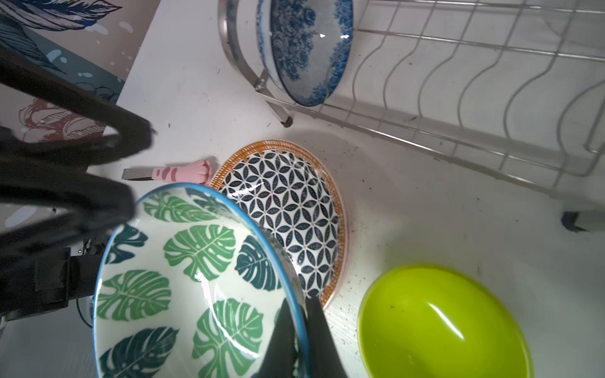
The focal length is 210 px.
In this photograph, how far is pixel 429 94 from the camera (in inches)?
9.52

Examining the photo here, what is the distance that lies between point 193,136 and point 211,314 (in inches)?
12.64

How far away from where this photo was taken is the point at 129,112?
0.344 ft

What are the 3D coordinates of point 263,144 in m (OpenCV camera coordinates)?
(-0.045, -0.046, 0.253)

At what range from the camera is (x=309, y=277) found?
229mm

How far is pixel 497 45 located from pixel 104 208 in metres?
0.35

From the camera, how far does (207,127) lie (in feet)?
1.21

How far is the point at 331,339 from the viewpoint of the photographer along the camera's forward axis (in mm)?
69

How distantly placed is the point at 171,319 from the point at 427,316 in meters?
0.20

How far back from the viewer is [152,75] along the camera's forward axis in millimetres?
462

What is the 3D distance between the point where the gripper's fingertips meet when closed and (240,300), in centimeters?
5.4

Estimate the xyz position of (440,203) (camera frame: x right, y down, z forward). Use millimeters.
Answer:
(144, 16, 220)

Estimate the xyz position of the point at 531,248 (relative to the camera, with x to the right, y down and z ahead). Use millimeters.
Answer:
(204, 52, 188)

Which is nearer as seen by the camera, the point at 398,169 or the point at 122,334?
the point at 122,334

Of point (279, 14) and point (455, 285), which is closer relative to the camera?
point (455, 285)

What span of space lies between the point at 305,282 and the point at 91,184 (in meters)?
0.20

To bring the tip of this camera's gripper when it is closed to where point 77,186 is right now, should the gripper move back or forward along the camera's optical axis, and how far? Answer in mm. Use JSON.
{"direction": "back", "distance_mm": 29}

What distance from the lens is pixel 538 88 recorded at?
0.20 m

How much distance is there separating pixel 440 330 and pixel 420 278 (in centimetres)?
4.8

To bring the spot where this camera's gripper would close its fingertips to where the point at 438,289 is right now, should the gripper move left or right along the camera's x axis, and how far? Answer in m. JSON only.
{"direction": "right", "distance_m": 0.117}

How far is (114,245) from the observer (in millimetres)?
110

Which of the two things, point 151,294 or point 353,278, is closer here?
point 151,294

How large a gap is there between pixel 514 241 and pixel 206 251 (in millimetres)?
262

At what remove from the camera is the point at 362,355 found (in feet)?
0.55

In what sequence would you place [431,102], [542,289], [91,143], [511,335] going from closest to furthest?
[91,143] → [511,335] → [542,289] → [431,102]

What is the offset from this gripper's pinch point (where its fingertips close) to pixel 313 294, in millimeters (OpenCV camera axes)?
(13, 52, 118)

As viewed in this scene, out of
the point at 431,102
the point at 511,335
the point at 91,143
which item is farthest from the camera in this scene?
the point at 431,102
